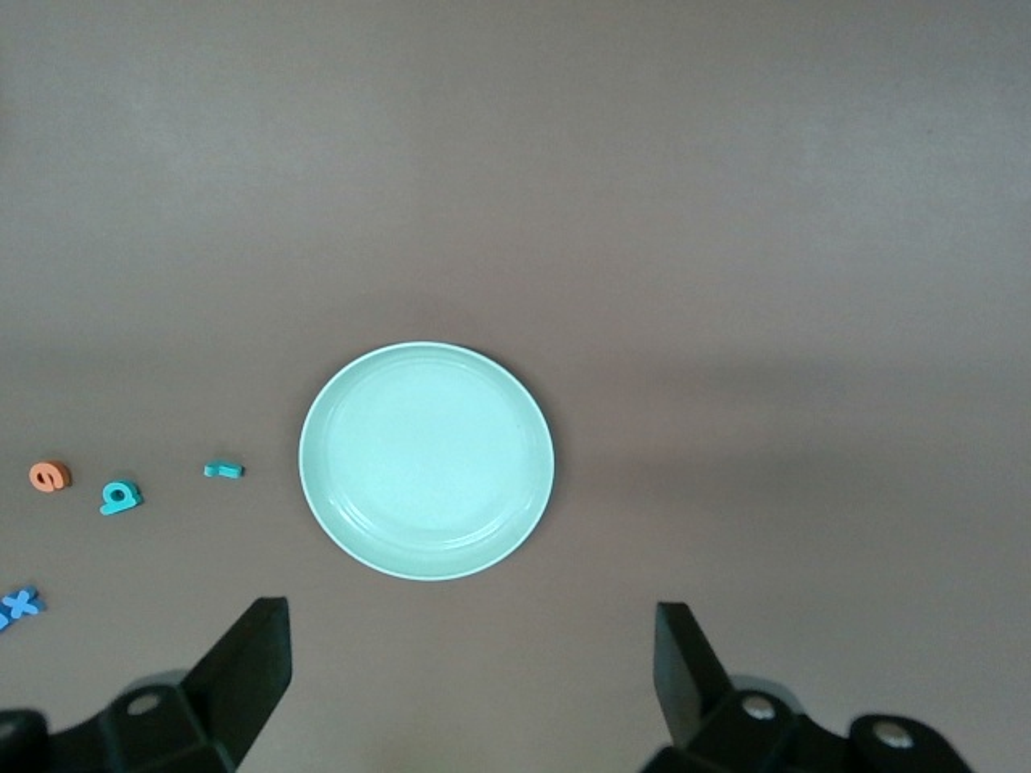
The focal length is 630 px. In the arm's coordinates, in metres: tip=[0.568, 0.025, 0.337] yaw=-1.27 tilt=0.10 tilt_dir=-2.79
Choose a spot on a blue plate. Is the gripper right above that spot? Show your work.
Blue plate: pixel (427, 454)
Where the gripper would land: (498, 377)
Gap right in the image ≈ -0.058 m
Gap up in the image ≈ -0.066 m
Image right, in the arm's axes = (cos(yaw), sin(yaw)) = (cos(-1.27), sin(-1.27)) = (0.296, -0.955)
Image up, in the arm's axes = (-sin(yaw), cos(yaw)) = (0.955, 0.296)
Move = gap right * image right + gap up * image up = -0.058 * (0.296, -0.955) + (-0.066) * (0.955, 0.296) = (-0.080, 0.036) m
Goal = tip + move = (0.568, 0.025) + (-0.080, 0.036) = (0.488, 0.061) m
Distance to move = sqrt((-0.080)^2 + 0.036^2) = 0.088 m
Lined up (within 0.02 m)? 0.088 >= 0.02, so no
